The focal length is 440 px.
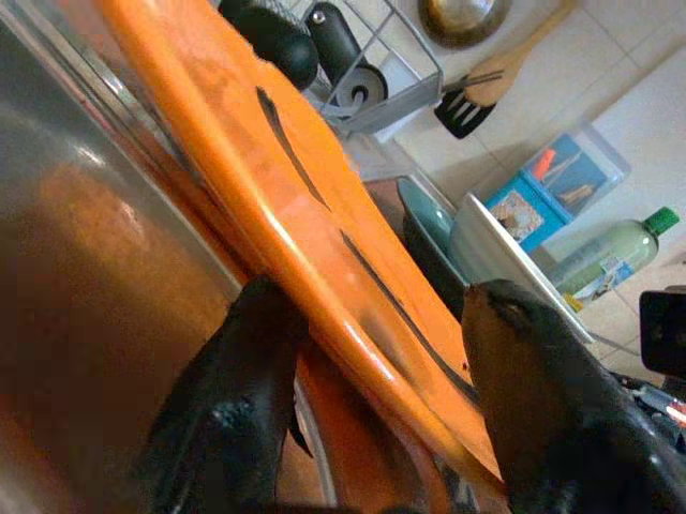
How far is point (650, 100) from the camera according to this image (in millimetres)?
628

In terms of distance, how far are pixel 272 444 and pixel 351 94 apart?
440 mm

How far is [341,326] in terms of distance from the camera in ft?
0.225

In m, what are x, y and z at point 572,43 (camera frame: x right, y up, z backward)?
(0.335, 0.325, -0.639)

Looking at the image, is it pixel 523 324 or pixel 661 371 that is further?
pixel 661 371

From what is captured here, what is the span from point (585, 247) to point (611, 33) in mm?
315

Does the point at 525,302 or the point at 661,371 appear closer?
the point at 525,302

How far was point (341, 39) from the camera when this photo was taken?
0.506 meters

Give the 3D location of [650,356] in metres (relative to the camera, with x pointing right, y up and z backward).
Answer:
(0.145, -0.046, -0.207)

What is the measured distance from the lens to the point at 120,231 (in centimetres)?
13.7

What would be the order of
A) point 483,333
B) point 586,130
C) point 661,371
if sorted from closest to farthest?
point 483,333
point 661,371
point 586,130

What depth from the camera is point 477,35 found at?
0.655 meters

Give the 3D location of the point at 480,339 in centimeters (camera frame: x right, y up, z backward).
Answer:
(2.7, -1.6, -8.9)

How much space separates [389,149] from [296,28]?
0.388 meters

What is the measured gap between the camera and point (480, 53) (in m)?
0.669

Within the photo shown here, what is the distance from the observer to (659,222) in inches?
23.20

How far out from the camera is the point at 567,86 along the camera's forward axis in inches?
25.81

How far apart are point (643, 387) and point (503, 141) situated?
1.878 ft

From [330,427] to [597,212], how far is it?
71.9 cm

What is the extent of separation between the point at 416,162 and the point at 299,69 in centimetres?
47.7

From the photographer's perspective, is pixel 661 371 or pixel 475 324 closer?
pixel 475 324

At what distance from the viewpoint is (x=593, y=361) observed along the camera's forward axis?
0.221ft

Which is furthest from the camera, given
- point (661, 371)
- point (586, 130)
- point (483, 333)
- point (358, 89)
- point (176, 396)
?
point (586, 130)
